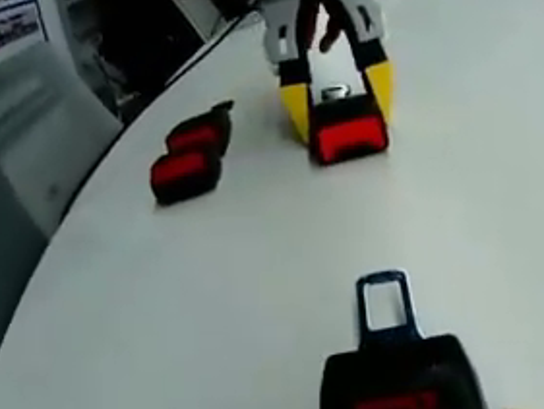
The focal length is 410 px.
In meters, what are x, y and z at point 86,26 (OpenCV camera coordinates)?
(-1.277, -1.124, 2.278)

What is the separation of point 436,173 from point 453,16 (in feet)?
1.819

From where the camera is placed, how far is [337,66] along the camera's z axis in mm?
487

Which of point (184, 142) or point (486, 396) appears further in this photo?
point (184, 142)

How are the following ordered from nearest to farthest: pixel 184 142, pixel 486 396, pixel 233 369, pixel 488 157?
1. pixel 486 396
2. pixel 233 369
3. pixel 488 157
4. pixel 184 142

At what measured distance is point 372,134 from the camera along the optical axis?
0.839 feet

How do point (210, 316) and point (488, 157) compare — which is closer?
point (210, 316)

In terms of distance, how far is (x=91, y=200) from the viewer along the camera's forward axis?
0.377 meters

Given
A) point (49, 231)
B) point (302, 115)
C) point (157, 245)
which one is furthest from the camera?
point (49, 231)

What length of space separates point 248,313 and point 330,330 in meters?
0.043

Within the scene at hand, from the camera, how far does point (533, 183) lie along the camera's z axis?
195 mm

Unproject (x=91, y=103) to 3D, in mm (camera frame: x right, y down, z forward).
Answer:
(-263, -141, 531)

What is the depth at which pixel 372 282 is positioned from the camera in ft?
0.557

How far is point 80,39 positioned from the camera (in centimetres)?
227.8

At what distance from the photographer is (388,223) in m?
0.207

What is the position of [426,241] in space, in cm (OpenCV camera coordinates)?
(7.4, 1.8, 18.7)

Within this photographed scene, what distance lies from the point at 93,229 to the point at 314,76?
30.3 cm

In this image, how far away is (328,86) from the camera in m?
0.429

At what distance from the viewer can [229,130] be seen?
0.373 meters

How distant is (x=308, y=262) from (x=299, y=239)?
0.021m

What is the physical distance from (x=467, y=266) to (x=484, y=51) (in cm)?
36.9

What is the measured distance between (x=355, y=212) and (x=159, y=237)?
0.441 feet

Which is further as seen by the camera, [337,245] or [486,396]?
[337,245]
